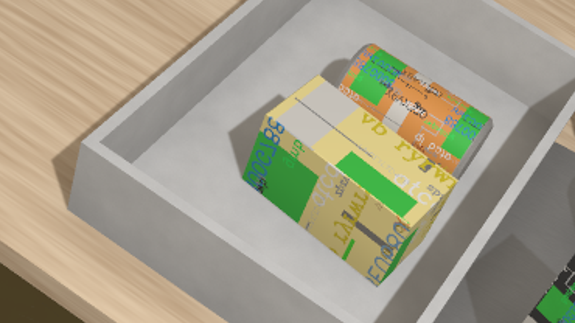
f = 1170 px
[request] Distance from camera: which is greater, the point at (272, 221) or the point at (440, 61)? Tell me briefly.
[reply] The point at (440, 61) is further away.
[request] quick q: the point at (463, 269) farther from cam than the point at (468, 219)?
[reply] no
[request] I want to know how far the can @ (415, 107) is from the point at (468, 219). Answer in cm. Tell me briefly.
[reply] The distance is about 10.2 cm.
[request] What's the length of the vector from the point at (440, 61) to the point at (272, 221), in cm? Tell me briefly.
[reply] Roughly 26.5 cm.
[request] What distance is the can @ (415, 107) from the camera at, in cm? Tell me briefly.
[reply] Depth: 91.4 cm.
[request] Depth of the point at (460, 163) from the viewer, in cm? Tell me briefly.
[reply] The camera is 90.8 cm from the point at (460, 163).
